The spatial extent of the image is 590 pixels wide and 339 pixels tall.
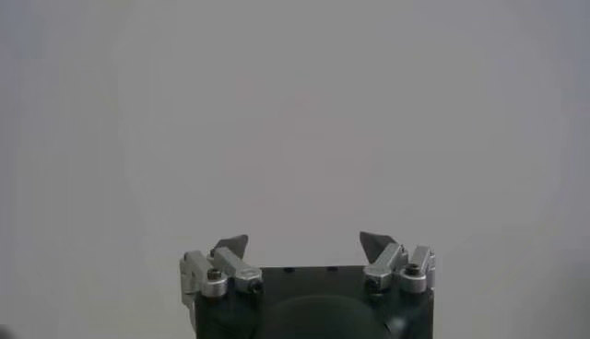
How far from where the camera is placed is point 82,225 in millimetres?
447

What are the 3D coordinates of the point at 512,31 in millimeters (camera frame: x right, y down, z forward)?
(365, -244, 510)

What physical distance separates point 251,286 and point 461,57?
527 millimetres

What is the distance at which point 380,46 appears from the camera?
494 mm

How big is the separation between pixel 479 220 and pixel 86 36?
27.00 inches

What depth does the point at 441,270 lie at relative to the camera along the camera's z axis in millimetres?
456

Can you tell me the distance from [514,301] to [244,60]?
21.83 inches

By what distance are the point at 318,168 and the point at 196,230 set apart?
207 mm

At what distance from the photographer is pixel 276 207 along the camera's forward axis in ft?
1.51

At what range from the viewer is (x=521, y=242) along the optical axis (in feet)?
1.53

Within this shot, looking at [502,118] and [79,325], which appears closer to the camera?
[79,325]

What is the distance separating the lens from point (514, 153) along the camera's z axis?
490mm

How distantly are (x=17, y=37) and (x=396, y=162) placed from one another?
0.63 metres

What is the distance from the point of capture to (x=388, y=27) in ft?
1.63

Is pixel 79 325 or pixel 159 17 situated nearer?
pixel 79 325

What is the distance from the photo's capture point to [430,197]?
0.47m

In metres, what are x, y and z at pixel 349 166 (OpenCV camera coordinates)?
(0.082, -0.014, 0.475)

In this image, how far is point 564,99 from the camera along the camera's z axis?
508 mm

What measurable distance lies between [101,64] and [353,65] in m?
0.40

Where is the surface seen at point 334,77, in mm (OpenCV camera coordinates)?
(59, -156, 486)
